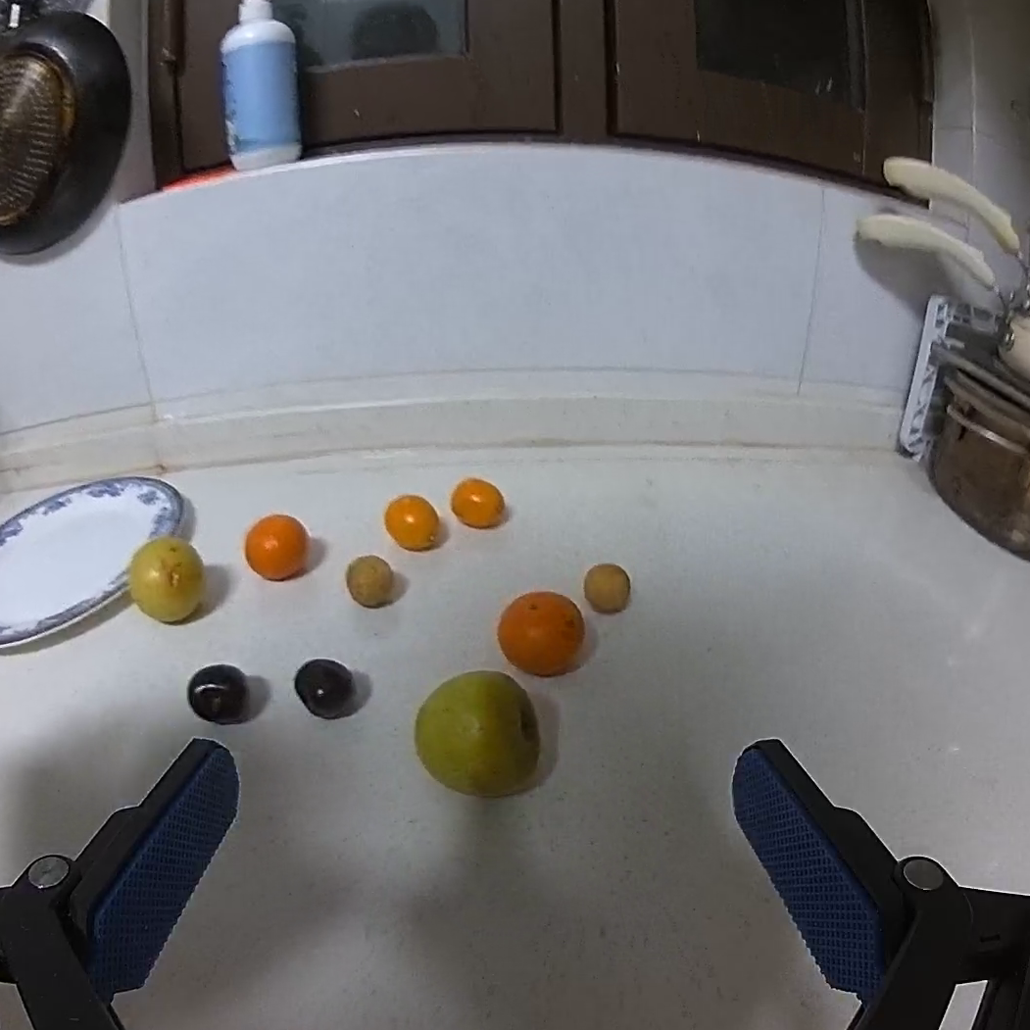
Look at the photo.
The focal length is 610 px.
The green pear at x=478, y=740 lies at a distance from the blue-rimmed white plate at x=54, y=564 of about 36.1 centimeters.
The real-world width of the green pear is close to 4.6 centimeters.
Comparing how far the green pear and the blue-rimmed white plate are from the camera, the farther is the blue-rimmed white plate.
